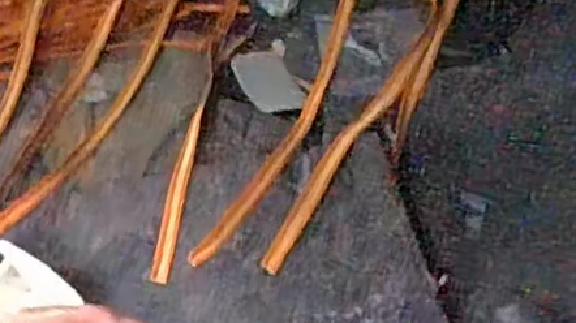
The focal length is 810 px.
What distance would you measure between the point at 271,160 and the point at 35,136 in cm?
24.8

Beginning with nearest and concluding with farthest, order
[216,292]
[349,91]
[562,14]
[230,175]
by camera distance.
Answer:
[216,292]
[230,175]
[349,91]
[562,14]

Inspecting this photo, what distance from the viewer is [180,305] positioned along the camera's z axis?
0.674 m

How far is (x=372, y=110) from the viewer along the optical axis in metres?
0.818

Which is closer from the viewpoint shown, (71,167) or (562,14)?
(71,167)

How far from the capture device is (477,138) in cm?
83.3

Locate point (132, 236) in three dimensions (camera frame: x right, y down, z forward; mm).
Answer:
(-140, 67, 720)

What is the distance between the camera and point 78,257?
2.276 ft

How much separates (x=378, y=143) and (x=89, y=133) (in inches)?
11.48

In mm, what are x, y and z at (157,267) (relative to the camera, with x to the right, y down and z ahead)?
(-114, 92, 696)

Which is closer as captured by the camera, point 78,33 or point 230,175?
point 230,175

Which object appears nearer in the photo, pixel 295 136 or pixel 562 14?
pixel 295 136

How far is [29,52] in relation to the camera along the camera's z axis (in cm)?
88.8

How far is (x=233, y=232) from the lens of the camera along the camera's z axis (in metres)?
0.717

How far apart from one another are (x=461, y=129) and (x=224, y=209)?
271 millimetres

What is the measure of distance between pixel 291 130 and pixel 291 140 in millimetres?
15

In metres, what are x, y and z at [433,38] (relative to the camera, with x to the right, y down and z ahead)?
(0.158, -0.134, 0.884)

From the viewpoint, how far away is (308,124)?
0.813 m

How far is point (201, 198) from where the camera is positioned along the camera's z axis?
0.735 meters

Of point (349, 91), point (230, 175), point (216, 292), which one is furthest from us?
point (349, 91)

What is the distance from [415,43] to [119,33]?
0.330 m

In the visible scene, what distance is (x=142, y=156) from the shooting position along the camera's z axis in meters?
0.791

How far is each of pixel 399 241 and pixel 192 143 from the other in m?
0.221
